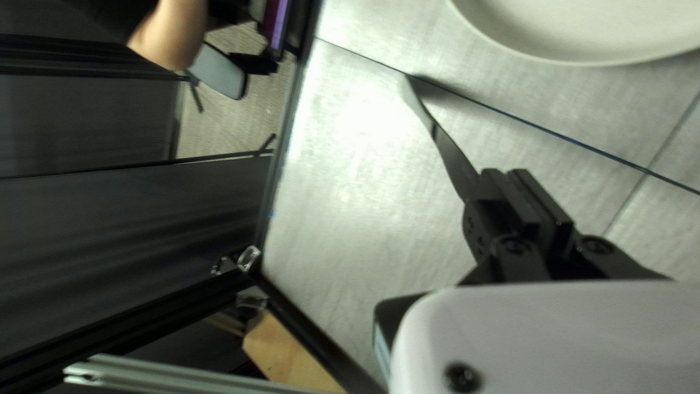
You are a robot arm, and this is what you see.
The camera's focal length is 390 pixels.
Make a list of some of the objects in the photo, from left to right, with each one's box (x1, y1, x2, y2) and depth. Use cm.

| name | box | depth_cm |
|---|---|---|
| gray chair | [187, 43, 248, 100] | 85.9 |
| light wooden board | [242, 311, 345, 393] | 54.6 |
| white plate | [450, 0, 700, 66] | 24.9 |

